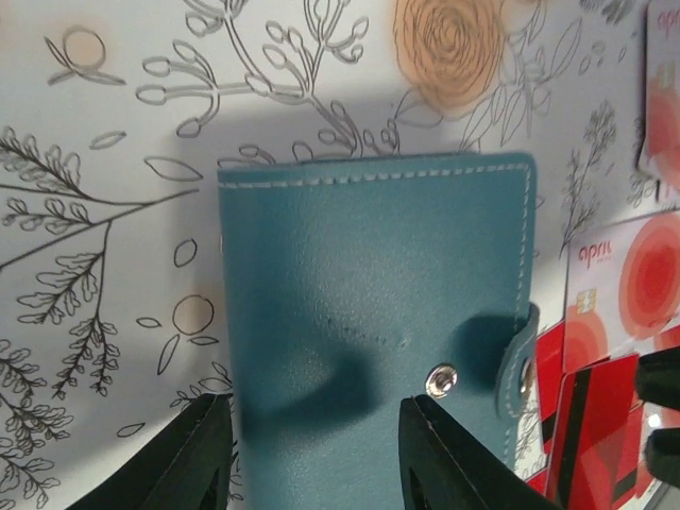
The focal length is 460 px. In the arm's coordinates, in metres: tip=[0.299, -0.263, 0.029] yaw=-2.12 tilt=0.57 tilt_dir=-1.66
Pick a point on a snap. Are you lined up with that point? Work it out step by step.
Snap: pixel (441, 379)
Spot straight below the gripper: (317, 420)
Gap right in the image ≈ 0.028 m
Gap up in the image ≈ 0.004 m
Image right, in the arm's axes = (cos(yaw), sin(yaw)) = (cos(-2.12), sin(-2.12)) = (-0.522, -0.853)
Image up, in the arm's axes = (-sin(yaw), cos(yaw)) = (0.853, -0.522)
Move = gap right · image right + gap up · image up = 0.028 · (-0.522, -0.853) + 0.004 · (0.853, -0.522) = (-0.011, -0.026) m
Target = tip + move = (0.299, -0.263) + (-0.011, -0.026) = (0.288, -0.289) m
Distance to move = √((-0.011)² + (-0.026)²) = 0.028 m
Lined up (within 0.02 m)? 0.028 ≥ 0.02, so no
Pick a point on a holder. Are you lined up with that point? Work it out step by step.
Holder: pixel (367, 275)
Spot straight below the gripper: (317, 420)
Gap right in the image ≈ 0.009 m
Gap up in the image ≈ 0.030 m
Image right, in the arm's axes = (cos(yaw), sin(yaw)) = (cos(-2.12), sin(-2.12)) = (-0.522, -0.853)
Image up, in the arm's axes = (-sin(yaw), cos(yaw)) = (0.853, -0.522)
Move = gap right · image right + gap up · image up = 0.009 · (-0.522, -0.853) + 0.030 · (0.853, -0.522) = (0.021, -0.023) m
Target = tip + move = (0.299, -0.263) + (0.021, -0.023) = (0.320, -0.286) m
Distance to move = √(0.021² + (-0.023)²) = 0.031 m
Lined up (within 0.02 m)? 0.031 ≥ 0.02, so no
